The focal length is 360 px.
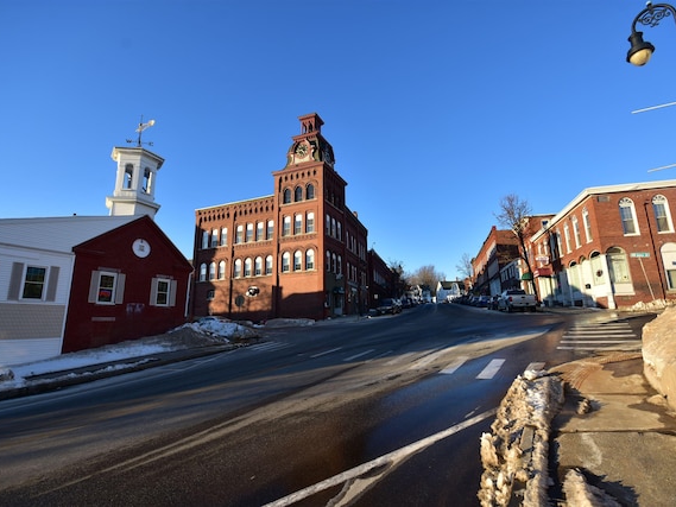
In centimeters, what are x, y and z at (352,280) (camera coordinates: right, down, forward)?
(190, 353, 4649)

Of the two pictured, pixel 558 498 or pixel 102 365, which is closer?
pixel 558 498

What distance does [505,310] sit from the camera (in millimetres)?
32072

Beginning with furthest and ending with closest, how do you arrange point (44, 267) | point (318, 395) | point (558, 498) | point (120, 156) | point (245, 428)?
1. point (120, 156)
2. point (44, 267)
3. point (318, 395)
4. point (245, 428)
5. point (558, 498)

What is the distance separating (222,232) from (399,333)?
107 ft

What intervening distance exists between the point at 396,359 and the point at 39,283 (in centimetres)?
1766

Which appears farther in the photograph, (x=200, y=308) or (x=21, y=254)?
(x=200, y=308)

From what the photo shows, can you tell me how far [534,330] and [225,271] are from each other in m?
36.4

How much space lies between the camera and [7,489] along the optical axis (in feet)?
13.4

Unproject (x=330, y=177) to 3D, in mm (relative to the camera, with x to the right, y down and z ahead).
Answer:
(-775, -8901, 42575)

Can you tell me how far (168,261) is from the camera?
78.9 ft

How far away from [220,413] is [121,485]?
244 cm

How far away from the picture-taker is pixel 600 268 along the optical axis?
25.8 metres

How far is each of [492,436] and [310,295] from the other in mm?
33830

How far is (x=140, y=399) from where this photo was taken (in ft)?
27.1

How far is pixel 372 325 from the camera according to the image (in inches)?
1006

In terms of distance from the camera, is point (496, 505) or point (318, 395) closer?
point (496, 505)

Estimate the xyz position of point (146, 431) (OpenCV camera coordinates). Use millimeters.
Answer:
(-2937, 2749, 5710)

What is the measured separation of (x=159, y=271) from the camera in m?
23.3

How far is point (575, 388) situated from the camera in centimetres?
575

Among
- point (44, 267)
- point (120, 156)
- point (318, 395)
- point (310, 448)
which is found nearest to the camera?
point (310, 448)

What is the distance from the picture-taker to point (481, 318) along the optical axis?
948 inches

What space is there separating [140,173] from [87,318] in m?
11.9
